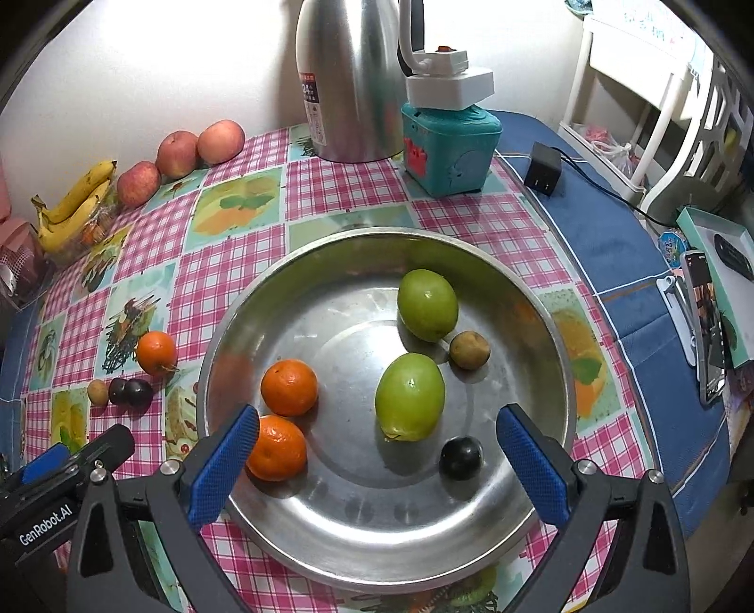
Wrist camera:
Query: Is the small tan round fruit at column 470, row 348 small enough across to fit a 60 millimetres opening? (yes/no)
Result: Yes.
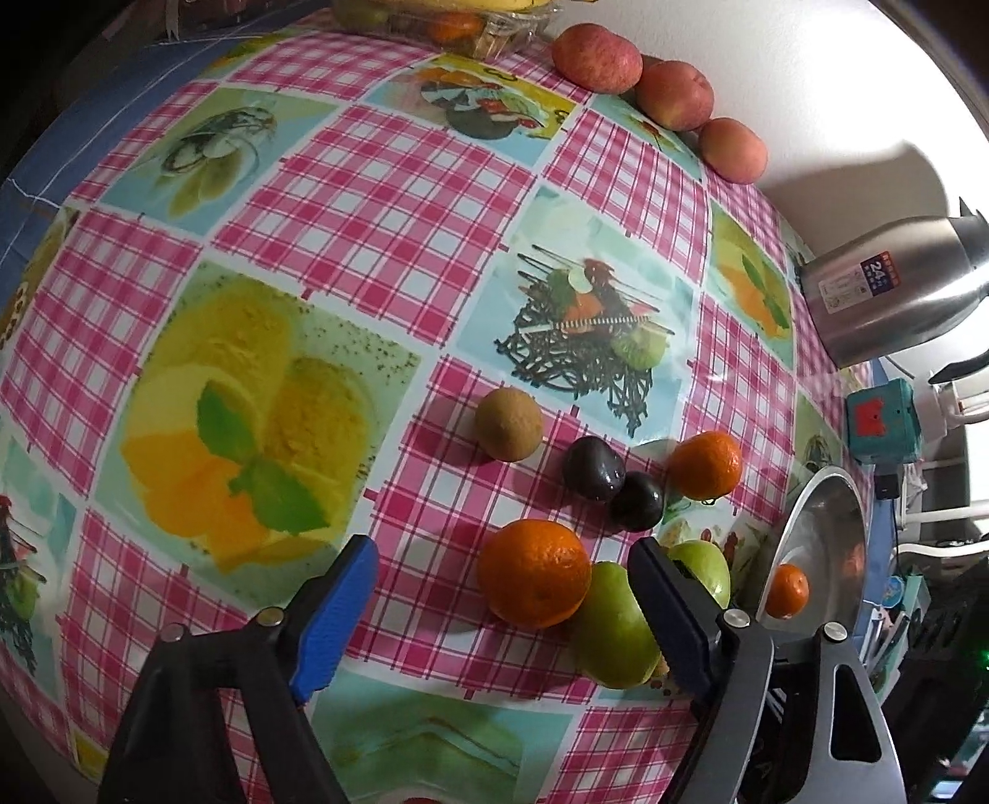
Query: Is the orange at column 533, row 568 small enough across to fit a 70 millimetres opening? (yes/no)
Result: Yes.
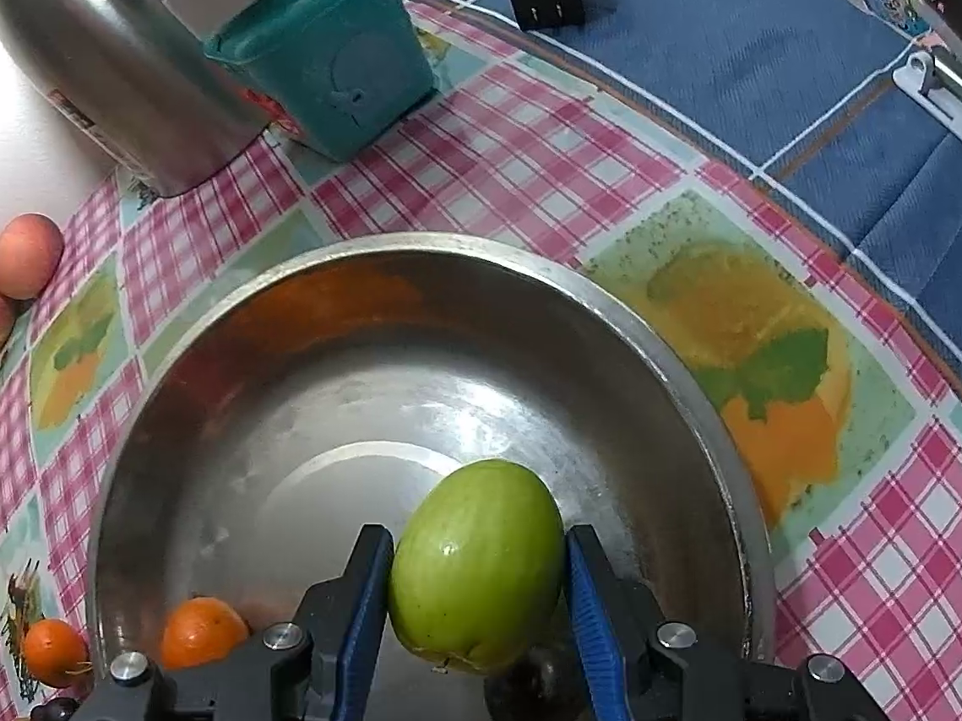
Query: Is the green fruit small enough across to fit a 10 millimetres opening? (yes/no)
Result: No.
